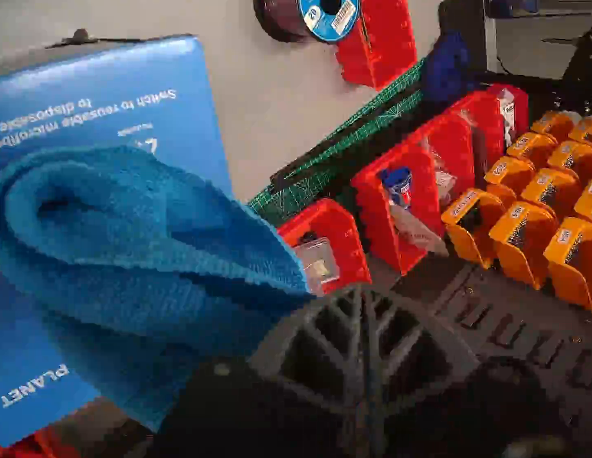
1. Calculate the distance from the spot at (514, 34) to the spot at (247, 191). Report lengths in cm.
199.0 centimeters.
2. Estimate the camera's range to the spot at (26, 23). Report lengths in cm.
33.1 centimeters.
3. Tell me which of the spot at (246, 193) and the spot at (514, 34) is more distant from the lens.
The spot at (514, 34).
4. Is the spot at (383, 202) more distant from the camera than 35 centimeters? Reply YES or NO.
YES.
